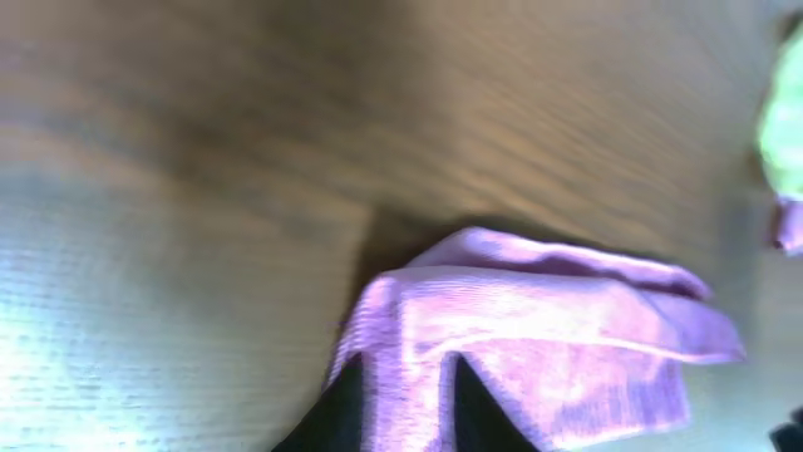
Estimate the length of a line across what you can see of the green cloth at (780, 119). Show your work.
Real size ≈ 14.0 cm
Edges: (780, 49), (780, 193)
Size in the image = 193 − 49 = 144 px
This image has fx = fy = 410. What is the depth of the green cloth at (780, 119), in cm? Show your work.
Distance = focal length × real size ÷ size in the image = 410 × 14.0 ÷ 144 = 39.9 cm
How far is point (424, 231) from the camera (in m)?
0.19
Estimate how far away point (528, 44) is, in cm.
21.3
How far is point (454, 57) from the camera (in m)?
0.19
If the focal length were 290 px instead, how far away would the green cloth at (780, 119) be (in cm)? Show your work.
Distance = focal length × real size ÷ size in the image = 290 × 14.0 ÷ 144 = 28.2 cm
